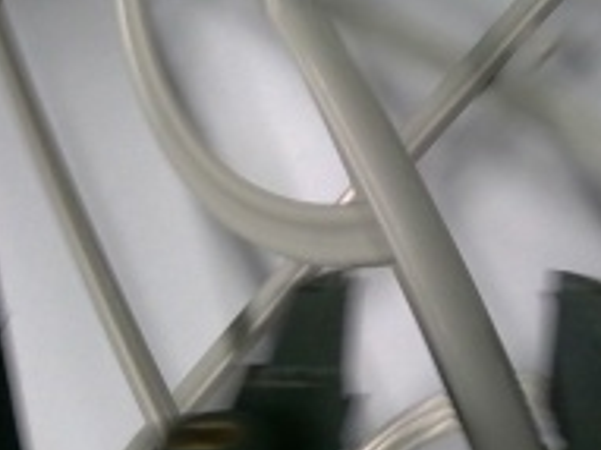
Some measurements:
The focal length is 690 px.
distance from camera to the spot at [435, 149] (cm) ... 21.6
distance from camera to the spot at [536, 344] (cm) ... 18.0
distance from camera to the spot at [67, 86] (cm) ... 30.3
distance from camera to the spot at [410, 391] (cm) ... 19.1
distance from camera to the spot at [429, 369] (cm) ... 19.1
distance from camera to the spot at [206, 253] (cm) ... 24.0
